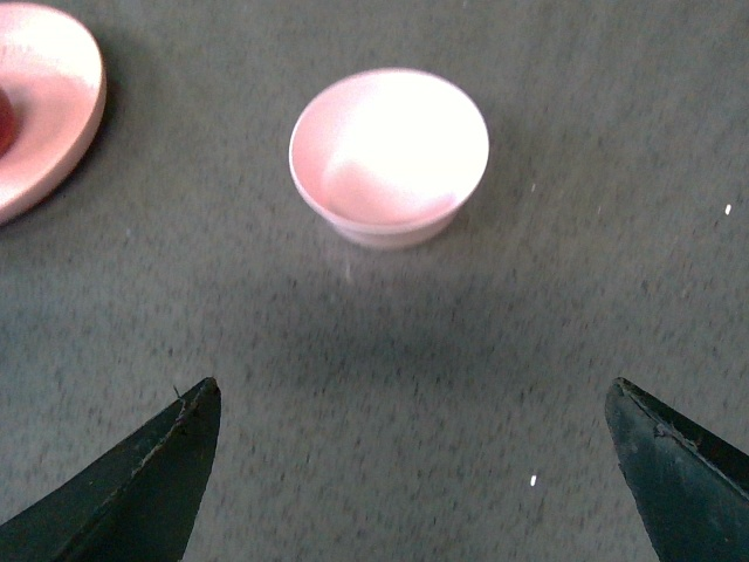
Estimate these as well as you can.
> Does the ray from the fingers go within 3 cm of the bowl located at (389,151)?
Yes.
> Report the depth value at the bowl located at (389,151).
Approximately 32.9 cm.
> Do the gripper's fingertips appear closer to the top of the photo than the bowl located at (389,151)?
No.
